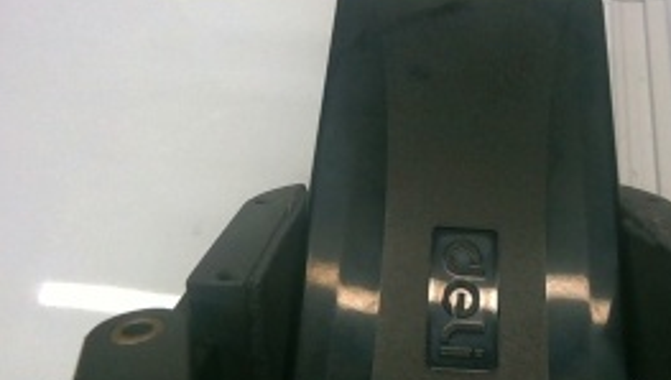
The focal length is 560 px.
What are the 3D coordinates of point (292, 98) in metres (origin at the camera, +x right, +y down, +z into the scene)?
(-0.013, -0.030, 0.187)

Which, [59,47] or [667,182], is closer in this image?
[667,182]

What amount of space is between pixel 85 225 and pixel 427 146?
0.414 feet

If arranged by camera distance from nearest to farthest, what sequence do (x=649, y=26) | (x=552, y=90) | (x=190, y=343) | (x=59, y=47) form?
1. (x=190, y=343)
2. (x=552, y=90)
3. (x=649, y=26)
4. (x=59, y=47)

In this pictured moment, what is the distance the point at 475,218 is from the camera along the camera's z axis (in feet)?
0.28

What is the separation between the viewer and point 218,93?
7.59 inches

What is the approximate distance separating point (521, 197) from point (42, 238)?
0.15 m

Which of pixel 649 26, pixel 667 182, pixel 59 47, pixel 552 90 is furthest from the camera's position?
pixel 59 47

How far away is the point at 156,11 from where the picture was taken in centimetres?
21.5

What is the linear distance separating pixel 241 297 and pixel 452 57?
55mm

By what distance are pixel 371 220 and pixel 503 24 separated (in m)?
0.04

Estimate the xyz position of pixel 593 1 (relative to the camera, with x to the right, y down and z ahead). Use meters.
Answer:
(0.047, -0.034, 0.097)

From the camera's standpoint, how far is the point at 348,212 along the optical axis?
88 millimetres

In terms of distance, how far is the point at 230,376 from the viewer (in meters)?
0.07

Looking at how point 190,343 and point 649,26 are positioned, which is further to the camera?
point 649,26

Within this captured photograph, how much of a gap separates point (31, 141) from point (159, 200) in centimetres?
5.2

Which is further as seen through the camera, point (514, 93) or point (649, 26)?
point (649, 26)

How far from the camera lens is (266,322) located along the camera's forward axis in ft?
0.24

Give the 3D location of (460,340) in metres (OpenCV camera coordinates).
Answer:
(0.018, 0.022, 0.077)

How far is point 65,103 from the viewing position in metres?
0.20

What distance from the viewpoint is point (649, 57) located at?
16.5cm

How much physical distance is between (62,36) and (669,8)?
0.706 feet

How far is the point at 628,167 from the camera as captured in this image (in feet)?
0.49
